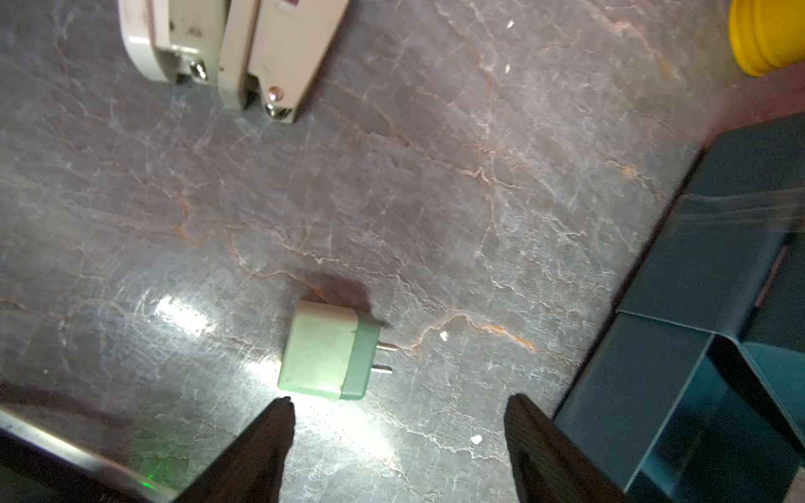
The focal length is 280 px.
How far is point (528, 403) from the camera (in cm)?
8.5
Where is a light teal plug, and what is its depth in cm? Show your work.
Location: (328, 357)
Edges: (286, 343), (373, 360)
Span in pixels = sqrt((373 - 286)^2 + (360 - 343)^2) = 89 px
Physical span ≈ 4.5 cm
Depth = focal length * physical span / span in pixels = 280 * 4.5 / 89 = 14.2 cm
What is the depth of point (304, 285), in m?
0.164
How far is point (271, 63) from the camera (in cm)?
13.1
